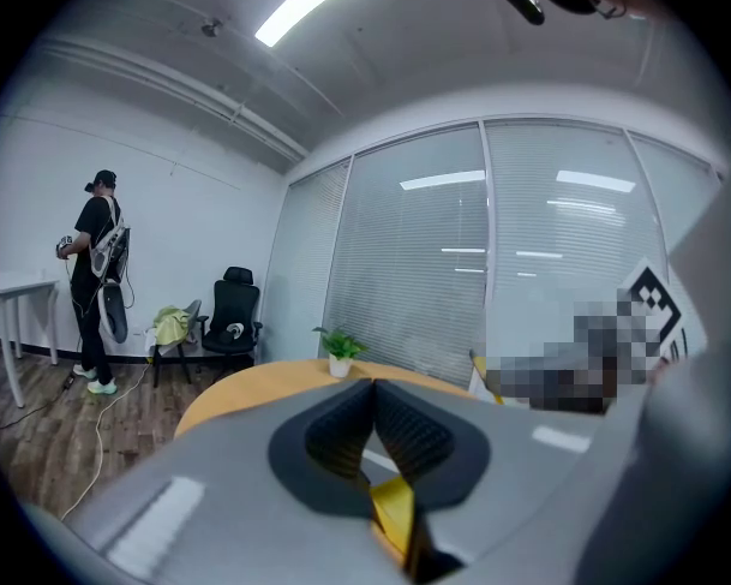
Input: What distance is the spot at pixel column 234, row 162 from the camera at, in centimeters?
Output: About 164.1 cm from the camera.
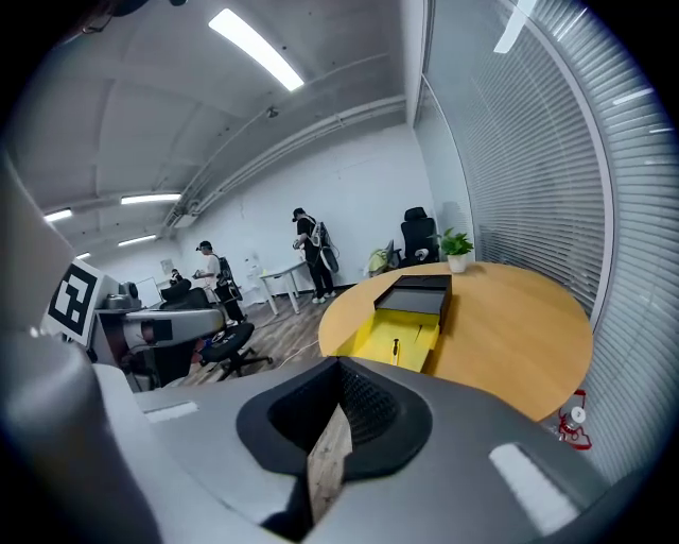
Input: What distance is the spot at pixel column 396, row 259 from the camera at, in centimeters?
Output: About 241.9 cm from the camera.
